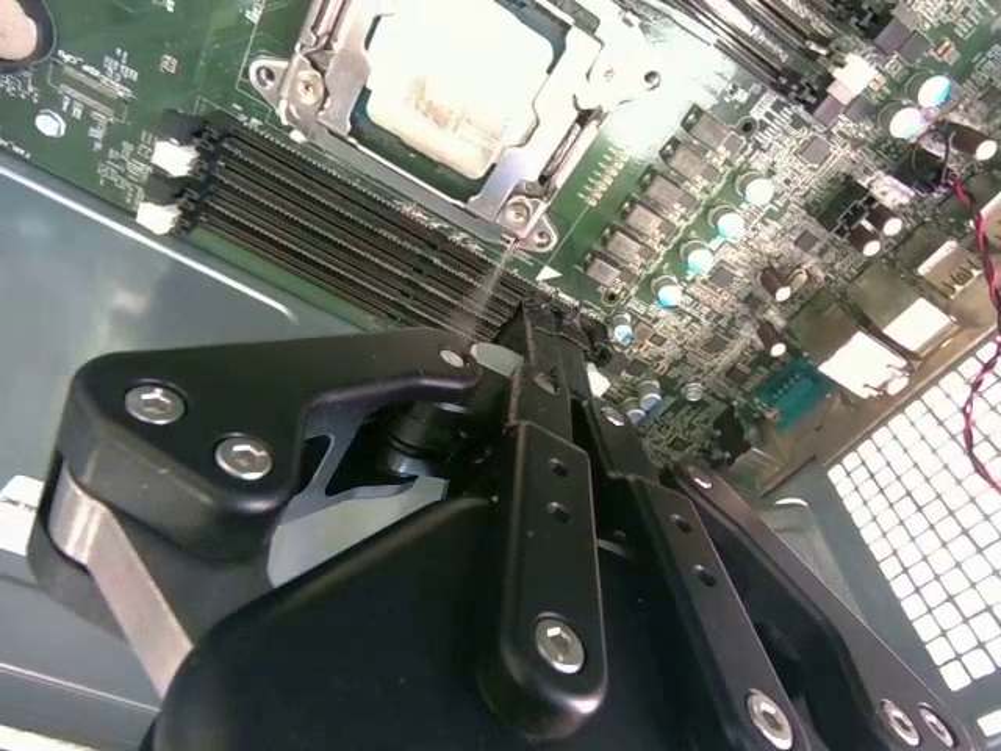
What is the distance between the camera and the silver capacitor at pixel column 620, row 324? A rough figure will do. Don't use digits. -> twenty-one centimetres
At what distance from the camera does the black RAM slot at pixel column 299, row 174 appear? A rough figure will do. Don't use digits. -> nineteen centimetres
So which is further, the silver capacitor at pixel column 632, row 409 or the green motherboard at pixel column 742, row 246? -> the silver capacitor
